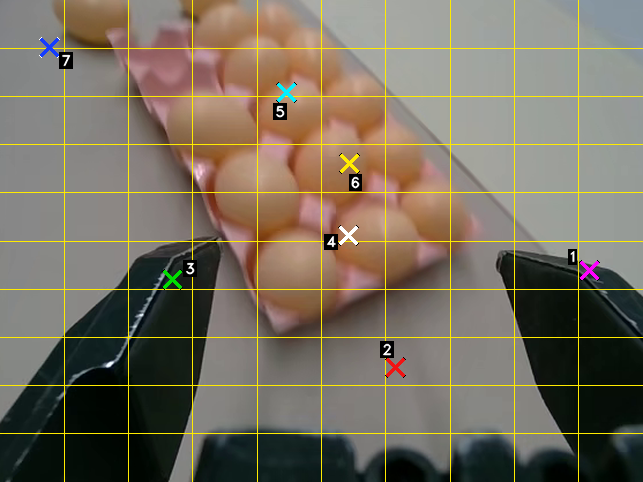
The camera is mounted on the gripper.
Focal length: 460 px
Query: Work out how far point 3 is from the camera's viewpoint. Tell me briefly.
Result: Its depth is about 7.2 cm.
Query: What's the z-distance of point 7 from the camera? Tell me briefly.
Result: Its depth is about 30.9 cm.
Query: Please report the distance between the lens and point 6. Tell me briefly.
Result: Its depth is about 23.8 cm.
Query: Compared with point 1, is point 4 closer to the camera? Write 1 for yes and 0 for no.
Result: 0
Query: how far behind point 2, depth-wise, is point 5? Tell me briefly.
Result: That's about 4.1 cm.
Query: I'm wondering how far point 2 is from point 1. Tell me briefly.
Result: Estimated: 15.5 cm.
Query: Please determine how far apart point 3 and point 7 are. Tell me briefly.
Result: Somewhere around 32.0 cm.
